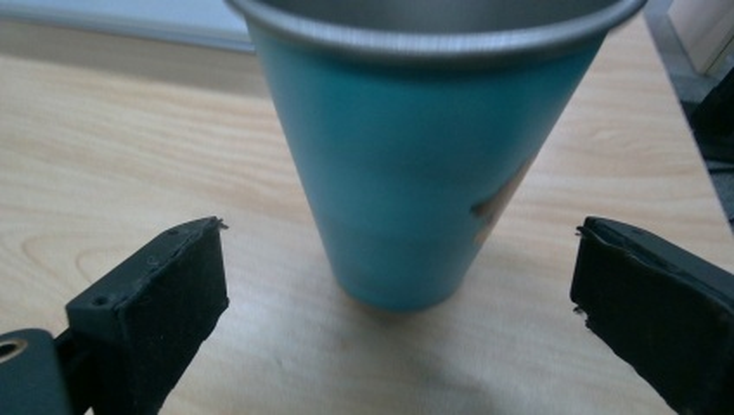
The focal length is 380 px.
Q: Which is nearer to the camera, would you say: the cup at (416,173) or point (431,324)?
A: The cup at (416,173), I think.
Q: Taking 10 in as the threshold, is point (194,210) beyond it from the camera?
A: No.
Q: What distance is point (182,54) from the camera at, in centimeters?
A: About 29 cm.
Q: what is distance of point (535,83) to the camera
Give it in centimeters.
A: I'd say 6 cm.
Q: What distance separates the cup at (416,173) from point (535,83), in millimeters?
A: 27 mm or so.
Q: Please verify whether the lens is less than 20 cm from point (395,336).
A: Yes.
